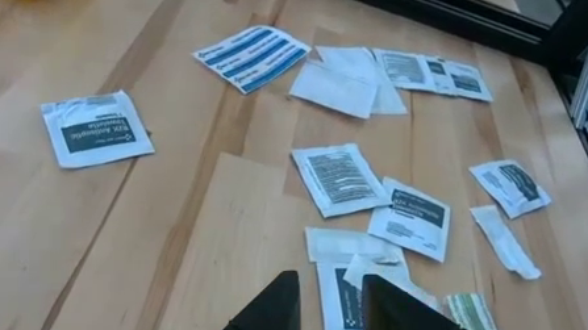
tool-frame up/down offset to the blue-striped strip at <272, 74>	4.6 cm up.
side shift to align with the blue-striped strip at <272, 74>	2.9 cm left.
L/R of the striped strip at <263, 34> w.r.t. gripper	Left.
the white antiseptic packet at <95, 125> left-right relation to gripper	Left.
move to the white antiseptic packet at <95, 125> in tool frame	12.9 cm left, then 2.0 cm up, then 15.6 cm forward.
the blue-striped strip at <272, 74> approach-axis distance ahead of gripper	25.2 cm.
